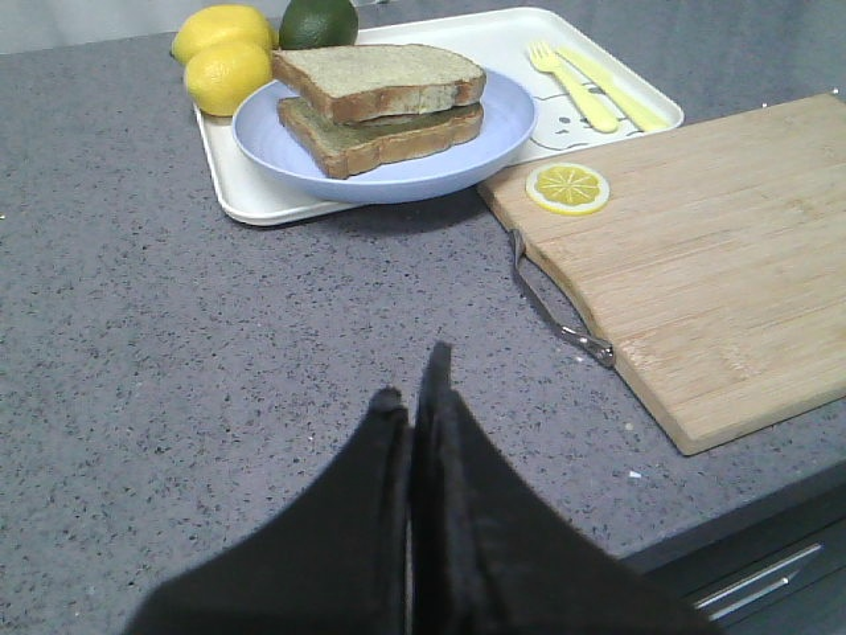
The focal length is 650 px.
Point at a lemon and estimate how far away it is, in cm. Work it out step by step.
Location: (565, 188)
Edges: (526, 180), (609, 197)
Size in pixels = sqrt((609 - 526)**2 + (197 - 180)**2) = 85 px
Real size ~ 5.7 cm
Distance = focal length * real size / size in pixels = 650 * 5.7 / 85 = 43.6 cm
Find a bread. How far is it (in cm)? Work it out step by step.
Location: (357, 82)
Edges: (291, 87), (483, 75)
Size in pixels = sqrt((483 - 291)**2 + (87 - 75)**2) = 192 px
Real size ~ 13.8 cm
Distance = focal length * real size / size in pixels = 650 * 13.8 / 192 = 46.7 cm
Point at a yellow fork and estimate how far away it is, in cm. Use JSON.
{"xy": [545, 60], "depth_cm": 61.4}
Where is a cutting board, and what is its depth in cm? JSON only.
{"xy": [709, 265], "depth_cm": 39.6}
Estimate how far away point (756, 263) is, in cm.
39.6
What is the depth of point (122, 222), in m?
0.448
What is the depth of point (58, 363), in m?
0.360
